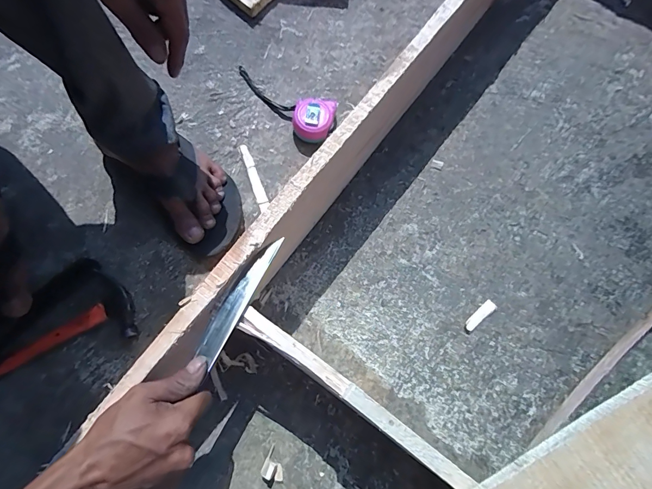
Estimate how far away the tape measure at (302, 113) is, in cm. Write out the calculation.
Opposite edges: (238, 72), (337, 108)
True size: about 15.6 cm
Apparent size = sqrt((337 - 238)^2 + (108 - 72)^2) = 105 px
Focal length: about 380 px
Distance from the camera = focal length * true size / apparent size = 380 * 15.6 / 105 = 56.5 cm
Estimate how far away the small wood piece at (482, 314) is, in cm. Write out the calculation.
Opposite edges: (464, 329), (493, 302)
True size: about 5.3 cm
Apparent size = sqrt((493 - 464)^2 + (329 - 302)^2) = 40 px
Distance from the camera = focal length * true size / apparent size = 380 * 5.3 / 40 = 50.4 cm
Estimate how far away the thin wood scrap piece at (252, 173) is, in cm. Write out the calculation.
Opposite edges: (241, 144), (265, 208)
True size: about 10.0 cm
Apparent size = sqrt((265 - 241)^2 + (208 - 144)^2) = 68 px
Distance from the camera = focal length * true size / apparent size = 380 * 10.0 / 68 = 55.9 cm
